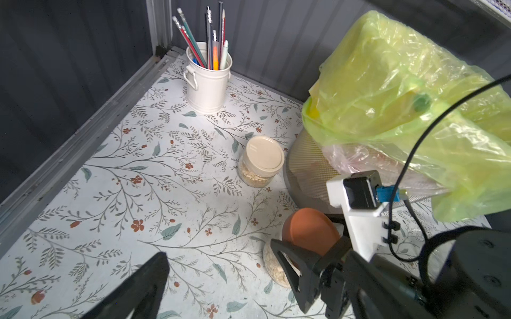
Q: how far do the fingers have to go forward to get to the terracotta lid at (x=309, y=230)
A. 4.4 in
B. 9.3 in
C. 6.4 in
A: A.
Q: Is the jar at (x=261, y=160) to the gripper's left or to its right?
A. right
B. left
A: A.
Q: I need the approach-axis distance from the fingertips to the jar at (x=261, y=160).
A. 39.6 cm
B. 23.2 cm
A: B.
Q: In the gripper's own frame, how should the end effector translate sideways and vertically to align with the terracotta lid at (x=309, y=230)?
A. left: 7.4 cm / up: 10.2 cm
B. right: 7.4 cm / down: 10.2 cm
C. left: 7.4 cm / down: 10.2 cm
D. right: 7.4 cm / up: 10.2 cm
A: B.
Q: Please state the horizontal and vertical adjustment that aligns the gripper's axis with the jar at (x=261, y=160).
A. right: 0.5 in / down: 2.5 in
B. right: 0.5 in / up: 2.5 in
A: A.
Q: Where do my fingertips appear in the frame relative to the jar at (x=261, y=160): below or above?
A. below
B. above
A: A.
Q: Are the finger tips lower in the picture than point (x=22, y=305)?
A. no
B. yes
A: A.
